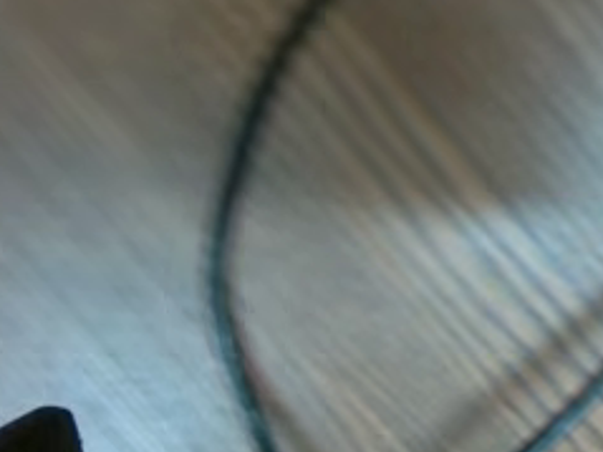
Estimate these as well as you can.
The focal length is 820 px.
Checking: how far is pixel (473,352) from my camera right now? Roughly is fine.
Roughly 23 cm

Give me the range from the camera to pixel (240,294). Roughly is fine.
Roughly 24 cm

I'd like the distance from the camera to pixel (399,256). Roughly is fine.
Roughly 23 cm

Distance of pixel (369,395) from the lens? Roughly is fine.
Roughly 24 cm

